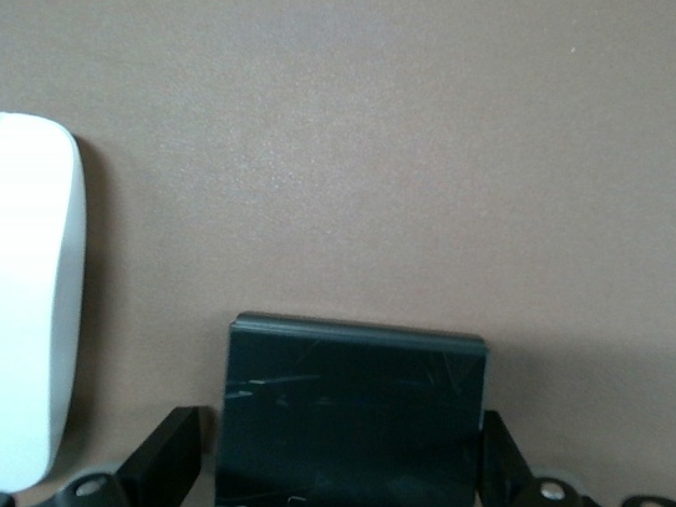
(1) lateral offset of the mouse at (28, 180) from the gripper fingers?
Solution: 8.2 cm to the left, roughly.
